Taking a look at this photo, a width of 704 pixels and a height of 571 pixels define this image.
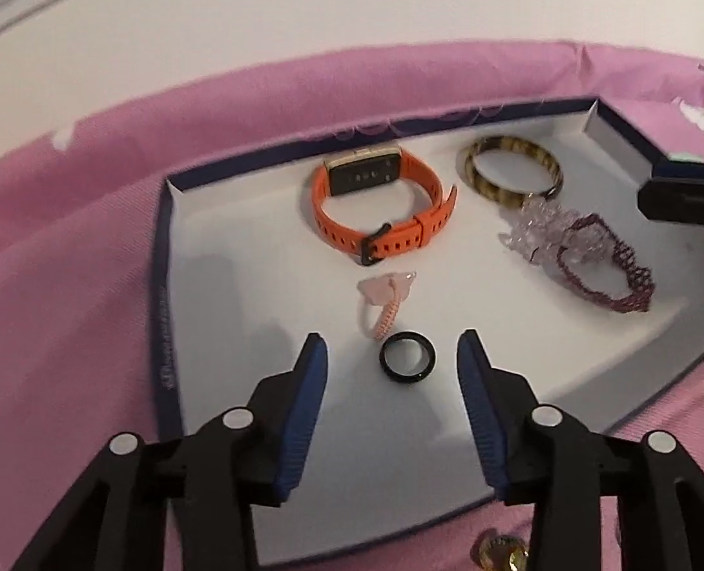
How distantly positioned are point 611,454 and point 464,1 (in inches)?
11.96

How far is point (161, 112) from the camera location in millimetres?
230

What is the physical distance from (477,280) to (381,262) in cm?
4.6

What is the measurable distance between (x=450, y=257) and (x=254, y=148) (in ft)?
0.381

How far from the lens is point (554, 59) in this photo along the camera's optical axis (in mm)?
267

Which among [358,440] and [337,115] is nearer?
[358,440]

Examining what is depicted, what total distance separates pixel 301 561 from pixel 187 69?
28.0 cm

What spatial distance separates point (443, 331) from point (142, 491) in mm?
130

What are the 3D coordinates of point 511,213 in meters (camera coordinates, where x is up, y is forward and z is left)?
(0.038, 0.200, -0.086)

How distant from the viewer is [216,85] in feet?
0.768

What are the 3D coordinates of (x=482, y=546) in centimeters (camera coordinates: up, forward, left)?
(-9.4, 11.3, -4.2)

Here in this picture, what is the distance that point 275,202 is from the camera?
0.693 ft

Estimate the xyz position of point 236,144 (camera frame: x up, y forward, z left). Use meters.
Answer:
(0.096, 0.257, 0.083)

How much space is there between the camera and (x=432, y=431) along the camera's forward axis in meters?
0.140

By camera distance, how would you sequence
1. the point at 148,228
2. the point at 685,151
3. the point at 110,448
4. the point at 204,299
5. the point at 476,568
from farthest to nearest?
1. the point at 685,151
2. the point at 148,228
3. the point at 204,299
4. the point at 476,568
5. the point at 110,448

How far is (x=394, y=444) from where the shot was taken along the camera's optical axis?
0.138 m

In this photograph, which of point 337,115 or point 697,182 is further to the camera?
point 337,115

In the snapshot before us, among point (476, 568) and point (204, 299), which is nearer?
point (476, 568)

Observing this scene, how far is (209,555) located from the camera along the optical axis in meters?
0.049

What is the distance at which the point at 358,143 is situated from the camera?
0.209 m

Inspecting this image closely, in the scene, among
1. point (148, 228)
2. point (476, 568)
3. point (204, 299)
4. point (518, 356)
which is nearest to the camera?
point (476, 568)

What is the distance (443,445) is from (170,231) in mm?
157

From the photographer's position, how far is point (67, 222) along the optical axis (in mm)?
201
